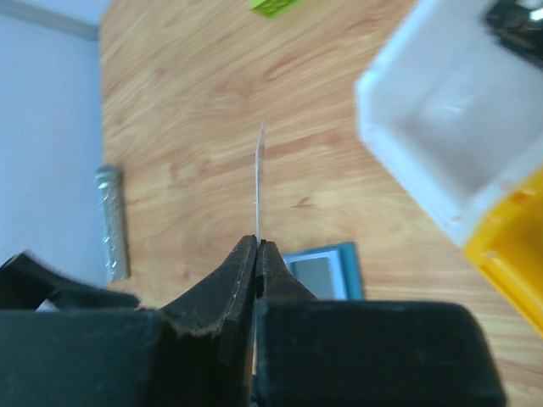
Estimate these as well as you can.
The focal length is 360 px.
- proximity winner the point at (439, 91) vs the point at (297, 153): point at (439, 91)
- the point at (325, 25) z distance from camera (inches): 14.6
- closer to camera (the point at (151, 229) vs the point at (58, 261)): point at (151, 229)
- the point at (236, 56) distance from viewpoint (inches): 18.8
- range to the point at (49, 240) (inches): 31.2
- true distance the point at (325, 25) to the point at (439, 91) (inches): 5.9
